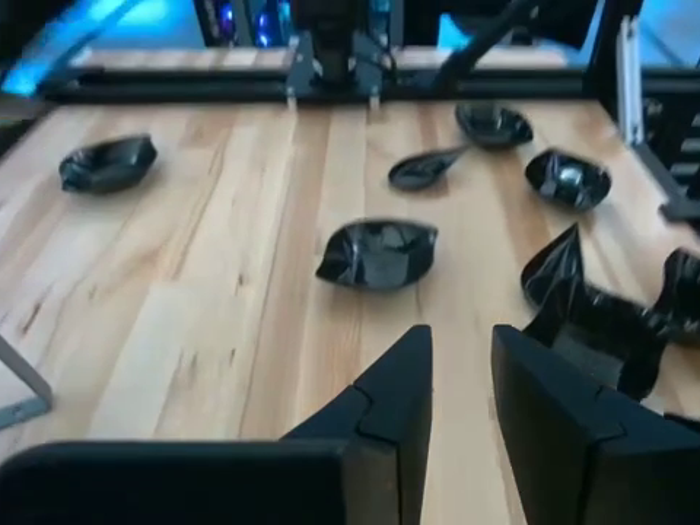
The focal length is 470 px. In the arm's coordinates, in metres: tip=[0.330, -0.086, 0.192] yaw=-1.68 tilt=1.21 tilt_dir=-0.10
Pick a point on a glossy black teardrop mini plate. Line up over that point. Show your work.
Glossy black teardrop mini plate: at (381, 248)
Going straight down, the gripper lands: below the image
Error right in the image ≈ -0.046 m
Error up in the image ≈ 0.230 m
Image right, in the arm's axes = (cos(yaw), sin(yaw)) = (cos(-1.68), sin(-1.68)) = (-0.109, -0.994)
Image up, in the arm's axes = (-sin(yaw), cos(yaw)) = (0.994, -0.109)
Move = error right · image right + error up · image up = -0.046 · (-0.109, -0.994) + 0.230 · (0.994, -0.109) = (0.234, 0.021) m
Goal = tip + move = (0.330, -0.086) + (0.234, 0.021) = (0.564, -0.065) m
Length of the move = √(0.234² + 0.021²) = 0.235 m
Lined up to begin with (within 0.02 m)? 0.235 ≥ 0.02, so no
